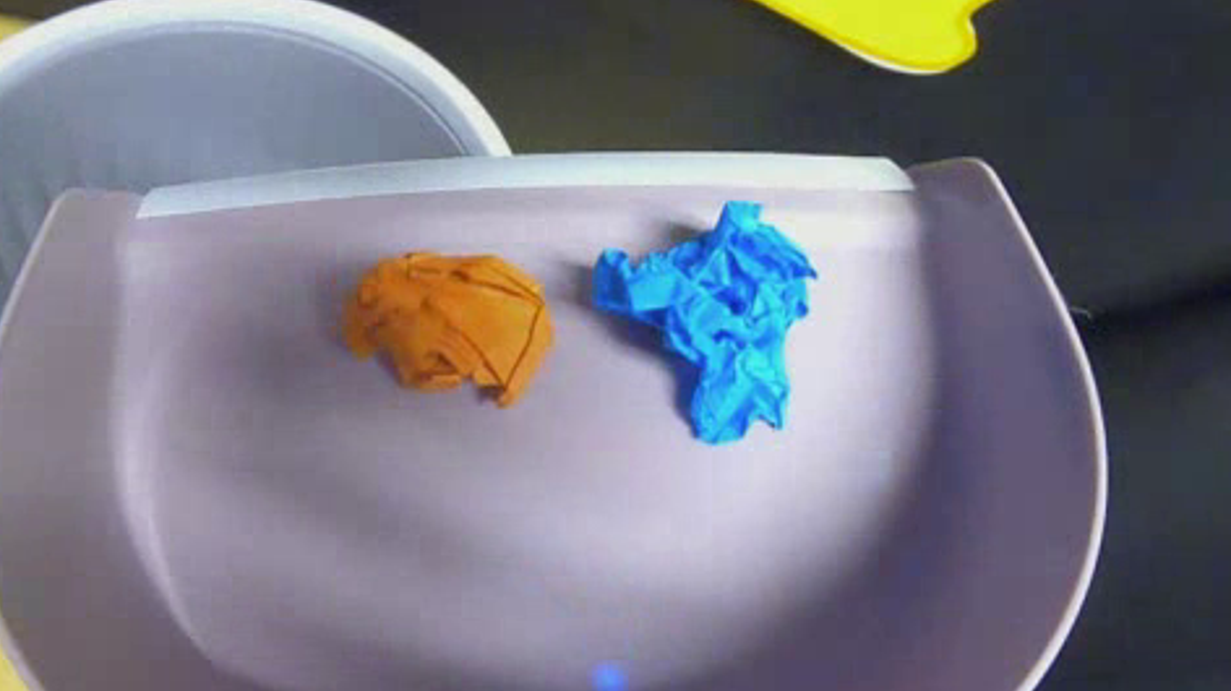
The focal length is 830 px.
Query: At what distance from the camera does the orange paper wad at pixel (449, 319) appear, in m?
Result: 0.158 metres.
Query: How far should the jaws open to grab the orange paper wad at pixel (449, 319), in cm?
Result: 4.2 centimetres.
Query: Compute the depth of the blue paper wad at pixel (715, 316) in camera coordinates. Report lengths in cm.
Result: 15.7 centimetres.
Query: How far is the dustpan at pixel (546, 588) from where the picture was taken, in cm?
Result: 16.1 centimetres.
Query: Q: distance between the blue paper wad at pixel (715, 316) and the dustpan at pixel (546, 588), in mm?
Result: 68 millimetres.
